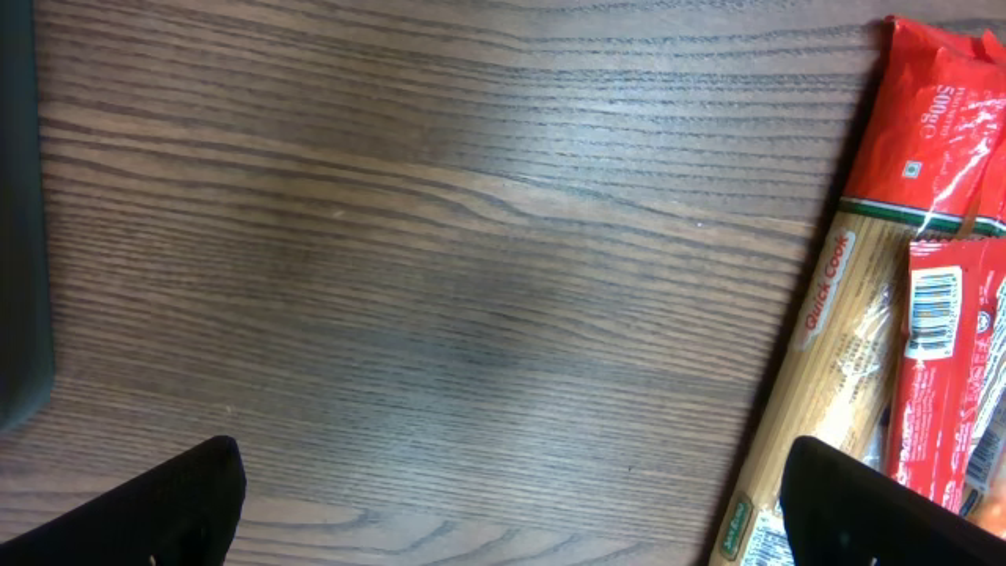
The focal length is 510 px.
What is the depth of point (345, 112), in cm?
19.4
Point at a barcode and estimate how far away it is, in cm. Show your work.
Location: (934, 307)
Edge pixels: (930, 358), (938, 267)
Span in the image = sqrt((938 - 930)^2 + (358 - 267)^2) = 91 px
True span: about 3.3 cm
Depth = focal length * true span / span in the image = 510 * 3.3 / 91 = 18.5 cm
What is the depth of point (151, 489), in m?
0.073
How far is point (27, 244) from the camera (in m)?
0.192
